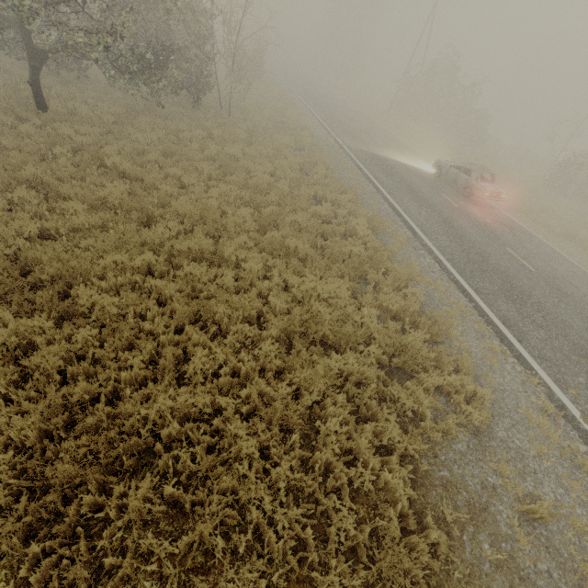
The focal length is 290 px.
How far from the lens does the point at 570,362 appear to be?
23.3ft

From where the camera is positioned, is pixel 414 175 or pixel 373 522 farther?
pixel 414 175

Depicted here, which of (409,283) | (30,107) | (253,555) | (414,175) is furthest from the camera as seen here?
(414,175)

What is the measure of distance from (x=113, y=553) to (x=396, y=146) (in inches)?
989

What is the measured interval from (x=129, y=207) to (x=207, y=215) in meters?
2.05

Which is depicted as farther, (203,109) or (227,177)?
(203,109)

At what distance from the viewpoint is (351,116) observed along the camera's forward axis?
27891mm

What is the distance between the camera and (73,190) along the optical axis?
7.68 metres

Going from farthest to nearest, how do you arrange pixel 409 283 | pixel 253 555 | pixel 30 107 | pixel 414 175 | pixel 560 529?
pixel 414 175 → pixel 30 107 → pixel 409 283 → pixel 560 529 → pixel 253 555

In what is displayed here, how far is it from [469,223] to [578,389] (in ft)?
26.9

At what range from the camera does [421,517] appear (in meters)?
4.25

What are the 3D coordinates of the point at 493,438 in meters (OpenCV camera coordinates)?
(3.60, 2.61, 5.29)

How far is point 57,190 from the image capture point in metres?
7.79

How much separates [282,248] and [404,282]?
11.0 feet

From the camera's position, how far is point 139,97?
1568 cm

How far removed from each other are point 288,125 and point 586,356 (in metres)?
18.6

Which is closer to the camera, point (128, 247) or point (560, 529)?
point (560, 529)

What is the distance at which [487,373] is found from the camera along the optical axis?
21.1 feet

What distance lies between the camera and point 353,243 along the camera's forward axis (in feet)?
30.2

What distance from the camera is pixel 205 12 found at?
14727mm

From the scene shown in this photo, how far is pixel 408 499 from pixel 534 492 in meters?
2.14

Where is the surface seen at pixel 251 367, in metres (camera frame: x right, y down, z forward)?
(-0.77, 1.33, 5.27)

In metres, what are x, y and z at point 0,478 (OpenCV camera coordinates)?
(-3.48, 2.19, 3.49)
